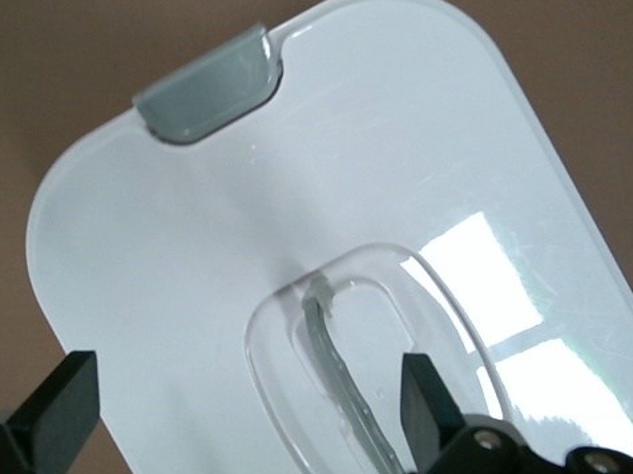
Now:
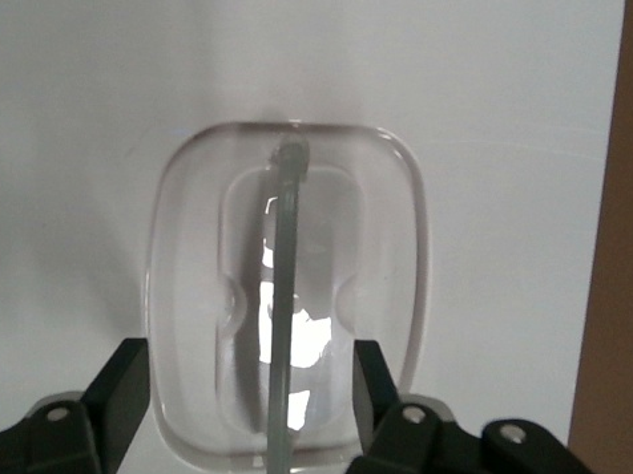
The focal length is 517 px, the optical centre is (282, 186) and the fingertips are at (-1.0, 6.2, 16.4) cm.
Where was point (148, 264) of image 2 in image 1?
[272, 413]
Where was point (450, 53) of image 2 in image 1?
[387, 165]
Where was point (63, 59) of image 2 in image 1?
[148, 315]
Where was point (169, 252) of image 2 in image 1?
[282, 399]
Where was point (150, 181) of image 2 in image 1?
[242, 359]
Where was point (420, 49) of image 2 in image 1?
[365, 175]
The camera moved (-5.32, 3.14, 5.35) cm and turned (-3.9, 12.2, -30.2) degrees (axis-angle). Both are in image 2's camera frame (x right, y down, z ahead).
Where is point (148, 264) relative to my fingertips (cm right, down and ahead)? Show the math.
Match in image 1: (272, 413)
Lens distortion: small
Without the rotation = (272, 413) rotated by (3.9, -12.2, 30.2) degrees = (58, 319)
Parallax in x = 58 - 148 = -90 px
Pixels from centre = 58 - 282 = -224 px
Depth = (focal length * move right - pixels from centre * move ahead) / parallax = (517 * (-5.32) - (-224) * 5.35) / (-90) = (-2750.44 - (-1198.4)) / (-90) = -1552.04 / (-90) = 17.2 cm
Right of the camera = (x - centre x) * depth / focal length = (148 - 282) * 17.2 / 517 = -4.5 cm
Down from the camera = (y - centre y) * depth / focal length = (264 - 186) * 17.2 / 517 = 2.6 cm
From the fingertips = (right, down, depth) - fingertips = (-4.5, 2.6, 17.2) - (-1.0, 6.2, 16.4) = (-3.5, -3.6, 0.8) cm
Between the fingers? no
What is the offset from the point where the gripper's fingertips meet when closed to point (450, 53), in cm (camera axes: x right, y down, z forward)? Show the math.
Match in image 1: (387, 165)
Lens distortion: small
Without the rotation = (387, 165) rotated by (3.9, -12.2, 30.2) degrees = (286, 159)
Parallax in x = 286 - 450 = -164 px
Pixels from centre = 286 - 282 = 4 px
Depth = (focal length * move right - pixels from centre * move ahead) / parallax = (517 * (-5.32) - 4 * 5.35) / (-164) = (-2750.44 - 21.4) / (-164) = -2771.84 / (-164) = 16.9 cm
Right of the camera = (x - centre x) * depth / focal length = (450 - 282) * 16.9 / 517 = 5.5 cm
Down from the camera = (y - centre y) * depth / focal length = (53 - 186) * 16.9 / 517 = -4.3 cm
From the fingertips = (right, down, depth) - fingertips = (5.5, -4.3, 16.9) - (-1.0, 6.2, 16.4) = (6.5, -10.5, 0.5) cm
Between the fingers? no
